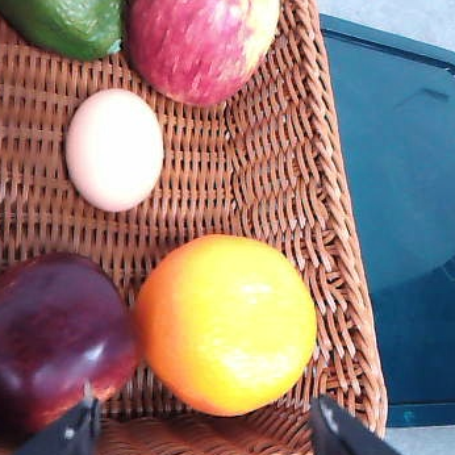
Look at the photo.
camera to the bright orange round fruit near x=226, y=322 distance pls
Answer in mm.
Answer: 232 millimeters
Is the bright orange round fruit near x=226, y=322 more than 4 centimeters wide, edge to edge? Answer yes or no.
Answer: yes
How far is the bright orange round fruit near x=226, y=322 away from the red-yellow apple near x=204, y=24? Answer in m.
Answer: 0.138 meters
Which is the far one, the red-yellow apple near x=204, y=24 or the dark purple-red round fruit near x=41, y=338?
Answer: the red-yellow apple
